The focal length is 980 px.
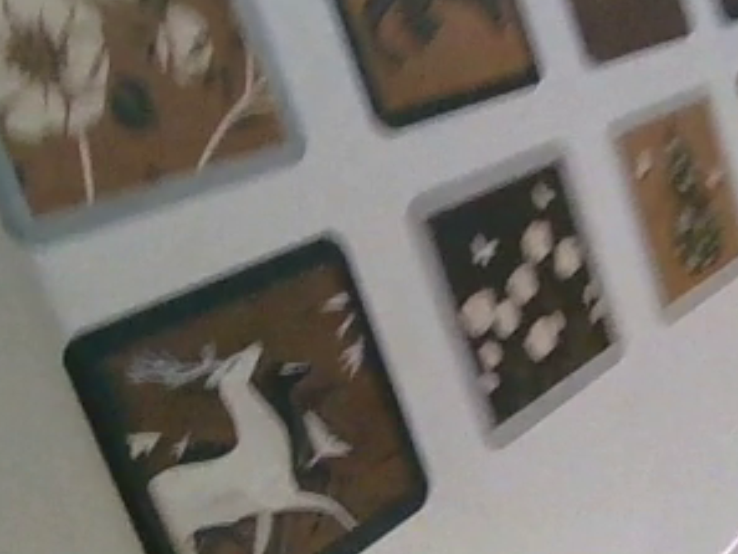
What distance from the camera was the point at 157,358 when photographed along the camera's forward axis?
0.112m

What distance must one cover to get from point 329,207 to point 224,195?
0.050 feet

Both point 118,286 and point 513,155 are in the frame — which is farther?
point 513,155

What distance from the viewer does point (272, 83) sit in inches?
4.95

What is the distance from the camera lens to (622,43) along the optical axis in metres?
0.175

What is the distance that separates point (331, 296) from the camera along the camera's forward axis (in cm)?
12.7

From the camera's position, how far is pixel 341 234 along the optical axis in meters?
0.130

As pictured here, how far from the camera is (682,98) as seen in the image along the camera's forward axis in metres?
0.186

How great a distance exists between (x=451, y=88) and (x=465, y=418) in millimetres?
49

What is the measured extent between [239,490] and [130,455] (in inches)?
0.54

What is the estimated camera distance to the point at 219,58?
0.122 metres

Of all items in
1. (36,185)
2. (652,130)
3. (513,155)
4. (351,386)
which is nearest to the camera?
(36,185)

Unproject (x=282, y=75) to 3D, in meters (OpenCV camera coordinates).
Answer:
(-0.011, -0.025, 0.127)

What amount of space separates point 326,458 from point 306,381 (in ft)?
0.033

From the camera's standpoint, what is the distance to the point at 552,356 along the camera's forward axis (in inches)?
6.01

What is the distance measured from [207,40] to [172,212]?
2.2 centimetres

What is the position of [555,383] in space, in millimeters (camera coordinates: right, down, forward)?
(29, 17, 152)

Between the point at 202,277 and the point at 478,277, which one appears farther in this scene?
the point at 478,277

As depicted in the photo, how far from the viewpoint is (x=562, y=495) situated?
150mm

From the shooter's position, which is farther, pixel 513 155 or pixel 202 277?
pixel 513 155

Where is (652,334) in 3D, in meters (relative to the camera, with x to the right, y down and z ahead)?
(0.051, 0.010, 0.170)

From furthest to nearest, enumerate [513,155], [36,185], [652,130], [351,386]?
1. [652,130]
2. [513,155]
3. [351,386]
4. [36,185]

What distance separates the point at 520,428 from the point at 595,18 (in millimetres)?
75
